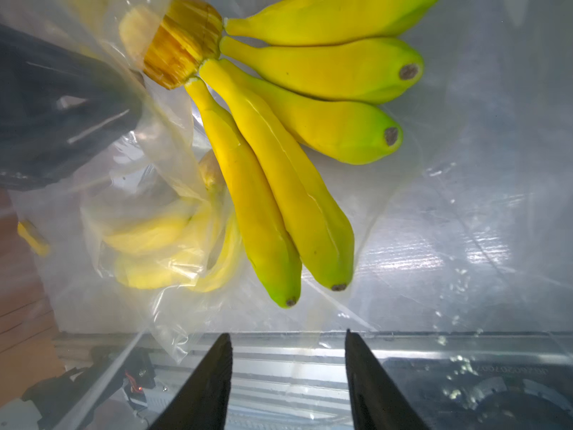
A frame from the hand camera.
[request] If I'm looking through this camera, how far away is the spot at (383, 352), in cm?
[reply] 24.2
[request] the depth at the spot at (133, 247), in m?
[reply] 0.240
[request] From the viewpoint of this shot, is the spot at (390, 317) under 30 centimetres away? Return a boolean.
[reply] true
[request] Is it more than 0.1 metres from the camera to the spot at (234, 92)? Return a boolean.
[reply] true
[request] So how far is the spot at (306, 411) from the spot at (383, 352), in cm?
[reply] 13.8
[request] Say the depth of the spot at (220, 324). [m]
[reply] 0.341
